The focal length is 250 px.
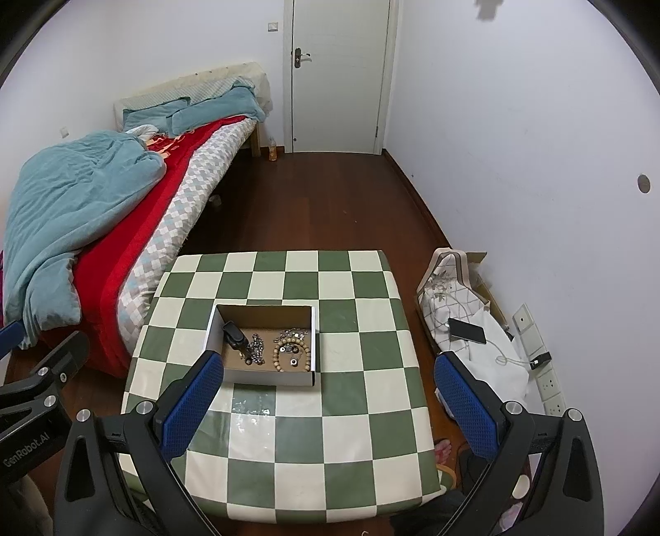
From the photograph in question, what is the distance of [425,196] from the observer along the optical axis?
152.5 centimetres

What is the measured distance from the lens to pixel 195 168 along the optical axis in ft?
3.06

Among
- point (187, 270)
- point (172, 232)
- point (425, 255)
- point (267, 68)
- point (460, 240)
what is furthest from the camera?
point (267, 68)

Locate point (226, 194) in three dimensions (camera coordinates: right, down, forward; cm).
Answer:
(-74.0, -61.9, 166.9)

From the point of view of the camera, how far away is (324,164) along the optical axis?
206.0 cm

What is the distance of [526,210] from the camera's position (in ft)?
2.22

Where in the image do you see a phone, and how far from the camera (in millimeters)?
(466,331), 763 millimeters

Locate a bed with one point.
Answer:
(124, 198)

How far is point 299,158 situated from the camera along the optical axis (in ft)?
7.04

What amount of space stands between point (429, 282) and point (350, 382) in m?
0.57

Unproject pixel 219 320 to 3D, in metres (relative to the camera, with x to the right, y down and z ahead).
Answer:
(-0.200, 0.075, 0.435)

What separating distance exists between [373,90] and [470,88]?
4.156 ft

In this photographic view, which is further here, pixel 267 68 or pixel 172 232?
pixel 267 68

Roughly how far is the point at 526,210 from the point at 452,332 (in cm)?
52.1

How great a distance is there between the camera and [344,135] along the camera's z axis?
6.980 feet

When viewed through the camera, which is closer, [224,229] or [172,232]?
[172,232]

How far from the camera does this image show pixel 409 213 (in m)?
1.60

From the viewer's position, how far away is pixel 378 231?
4.736 feet

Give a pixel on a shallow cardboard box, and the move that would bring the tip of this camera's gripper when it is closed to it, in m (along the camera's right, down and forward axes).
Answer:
(264, 344), offset (-0.120, 0.084, 0.325)

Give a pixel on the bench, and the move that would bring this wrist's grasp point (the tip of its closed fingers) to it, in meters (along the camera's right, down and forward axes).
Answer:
(289, 433), offset (-0.063, 0.208, 0.221)

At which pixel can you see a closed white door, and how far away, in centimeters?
(340, 78), 169.2 centimeters

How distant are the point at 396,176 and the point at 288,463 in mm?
2132
